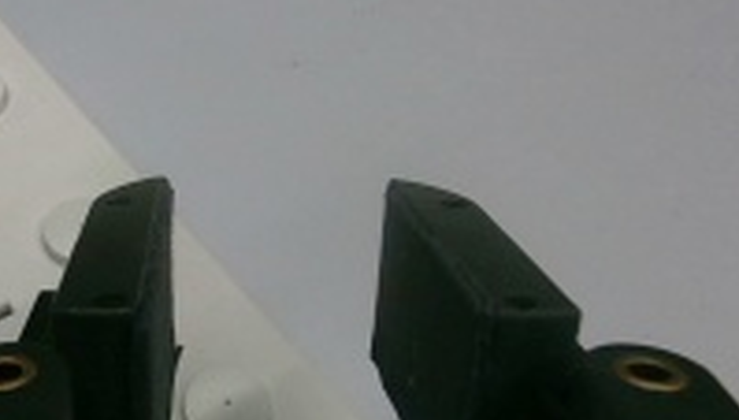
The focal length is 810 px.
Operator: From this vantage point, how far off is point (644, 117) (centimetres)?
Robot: 25.5 cm.
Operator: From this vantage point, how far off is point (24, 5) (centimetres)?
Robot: 22.7 cm.
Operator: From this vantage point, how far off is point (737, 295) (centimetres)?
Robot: 21.7 cm.
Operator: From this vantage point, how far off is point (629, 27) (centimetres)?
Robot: 28.3 cm.
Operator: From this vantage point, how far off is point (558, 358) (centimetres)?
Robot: 8.3 cm.
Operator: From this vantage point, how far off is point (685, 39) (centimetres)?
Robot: 28.5 cm.
